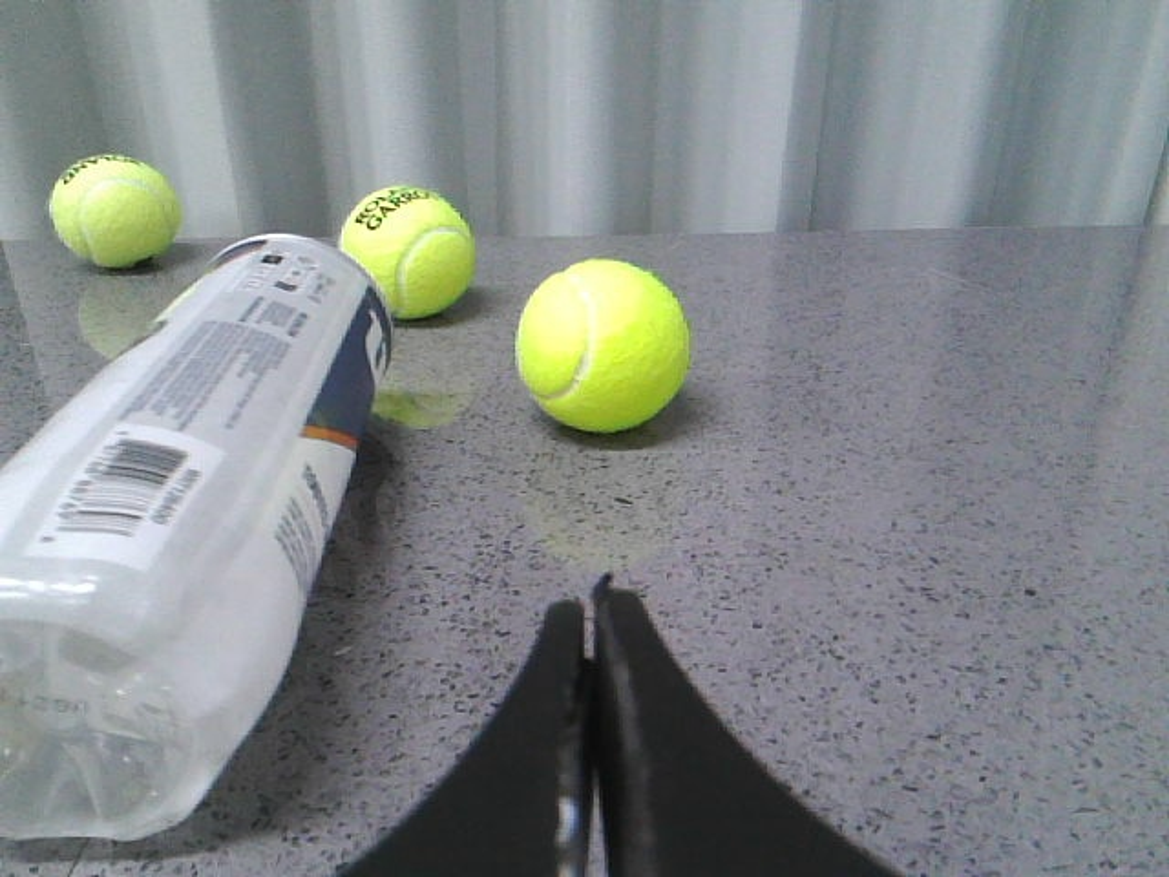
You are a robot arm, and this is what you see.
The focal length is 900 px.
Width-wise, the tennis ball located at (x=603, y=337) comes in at 6.4 centimeters.
